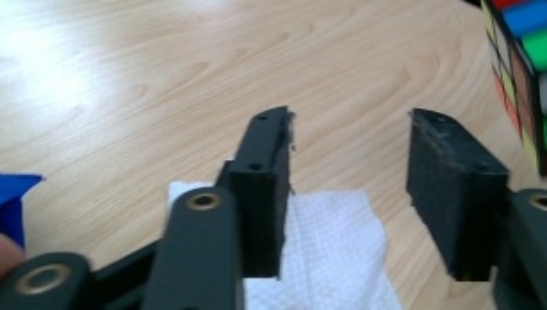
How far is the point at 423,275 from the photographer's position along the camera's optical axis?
7.34 inches

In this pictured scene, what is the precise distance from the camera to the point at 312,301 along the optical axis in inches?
6.85

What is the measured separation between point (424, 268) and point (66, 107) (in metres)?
0.228

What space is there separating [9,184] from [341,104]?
0.195 metres

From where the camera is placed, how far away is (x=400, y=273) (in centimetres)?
18.6

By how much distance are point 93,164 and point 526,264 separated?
21.0cm

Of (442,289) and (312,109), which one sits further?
(312,109)

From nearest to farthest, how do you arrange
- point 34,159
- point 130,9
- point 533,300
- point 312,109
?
point 533,300 < point 34,159 < point 312,109 < point 130,9

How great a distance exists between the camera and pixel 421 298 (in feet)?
0.583

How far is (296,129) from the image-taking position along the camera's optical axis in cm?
25.3

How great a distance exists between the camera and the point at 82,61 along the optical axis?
28.4 cm

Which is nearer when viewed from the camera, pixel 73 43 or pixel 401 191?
pixel 401 191

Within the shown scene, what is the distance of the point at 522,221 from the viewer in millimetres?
64

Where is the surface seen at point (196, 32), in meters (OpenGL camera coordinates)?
(-0.063, 0.103, -0.327)

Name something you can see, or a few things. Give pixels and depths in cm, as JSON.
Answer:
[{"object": "dimpled white tissue", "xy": [326, 268], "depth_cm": 18.6}]

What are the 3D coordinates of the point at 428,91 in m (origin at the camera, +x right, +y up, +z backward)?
(0.124, 0.051, -0.296)

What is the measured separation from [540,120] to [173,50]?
10.10 inches

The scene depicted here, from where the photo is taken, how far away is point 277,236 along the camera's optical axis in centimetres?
8.4
